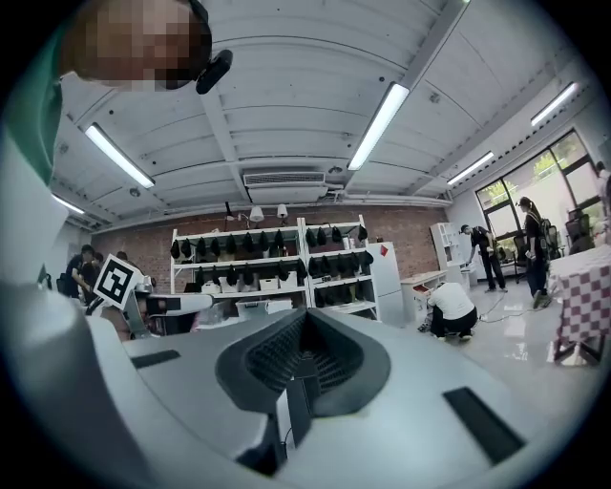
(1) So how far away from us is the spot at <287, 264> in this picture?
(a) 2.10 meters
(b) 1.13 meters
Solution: (a) 2.10 meters
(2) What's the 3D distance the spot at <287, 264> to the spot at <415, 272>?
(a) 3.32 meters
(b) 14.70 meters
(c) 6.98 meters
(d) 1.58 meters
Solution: (a) 3.32 meters
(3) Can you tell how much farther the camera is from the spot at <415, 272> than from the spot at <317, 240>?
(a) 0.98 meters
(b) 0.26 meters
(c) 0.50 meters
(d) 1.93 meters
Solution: (a) 0.98 meters
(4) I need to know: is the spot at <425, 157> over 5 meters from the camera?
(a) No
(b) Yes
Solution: (a) No
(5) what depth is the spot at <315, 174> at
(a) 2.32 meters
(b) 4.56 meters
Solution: (a) 2.32 meters
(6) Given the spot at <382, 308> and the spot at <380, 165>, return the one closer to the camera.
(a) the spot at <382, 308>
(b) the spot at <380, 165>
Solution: (a) the spot at <382, 308>
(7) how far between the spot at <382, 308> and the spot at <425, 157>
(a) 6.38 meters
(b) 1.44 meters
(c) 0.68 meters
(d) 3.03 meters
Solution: (d) 3.03 meters
